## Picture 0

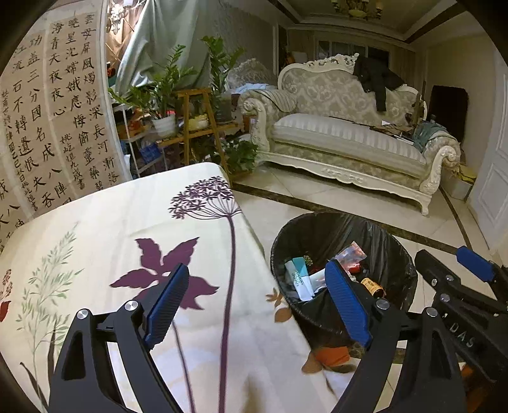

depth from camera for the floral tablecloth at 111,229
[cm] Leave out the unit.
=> 25.8
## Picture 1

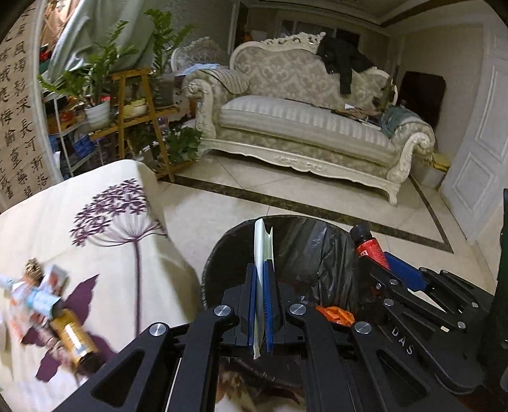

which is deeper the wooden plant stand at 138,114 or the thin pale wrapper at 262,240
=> wooden plant stand
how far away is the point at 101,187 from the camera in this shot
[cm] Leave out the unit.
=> 24.5
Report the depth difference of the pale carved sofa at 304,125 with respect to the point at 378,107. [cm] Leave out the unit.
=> -20.5
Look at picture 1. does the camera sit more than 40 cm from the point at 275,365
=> no
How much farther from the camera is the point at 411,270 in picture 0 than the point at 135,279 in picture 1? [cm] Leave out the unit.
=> 10.4
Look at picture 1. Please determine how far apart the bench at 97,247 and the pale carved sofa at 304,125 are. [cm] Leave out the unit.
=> 131.5
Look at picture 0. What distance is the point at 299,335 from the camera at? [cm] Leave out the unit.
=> 14.7
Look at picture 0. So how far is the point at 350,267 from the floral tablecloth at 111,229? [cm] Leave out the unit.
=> 45.0
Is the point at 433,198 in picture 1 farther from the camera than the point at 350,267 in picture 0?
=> yes
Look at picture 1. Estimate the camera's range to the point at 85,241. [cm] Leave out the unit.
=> 17.3
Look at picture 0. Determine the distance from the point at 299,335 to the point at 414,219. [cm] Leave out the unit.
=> 159.2
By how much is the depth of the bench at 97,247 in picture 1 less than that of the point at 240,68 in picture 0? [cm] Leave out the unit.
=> 241.6
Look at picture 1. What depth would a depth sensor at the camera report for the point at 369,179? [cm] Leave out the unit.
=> 136.8
